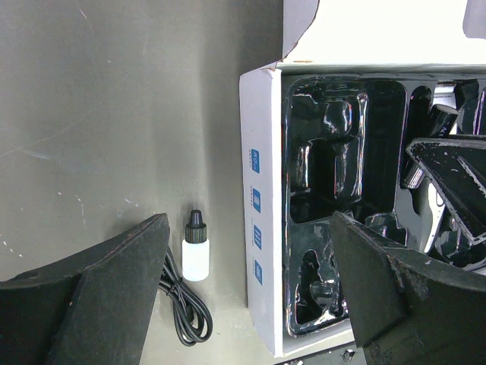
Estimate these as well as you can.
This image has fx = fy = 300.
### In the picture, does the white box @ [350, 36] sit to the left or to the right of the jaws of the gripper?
Right

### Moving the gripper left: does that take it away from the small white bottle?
No

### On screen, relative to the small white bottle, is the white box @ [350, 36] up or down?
Up

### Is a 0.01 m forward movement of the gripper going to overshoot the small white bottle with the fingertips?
No

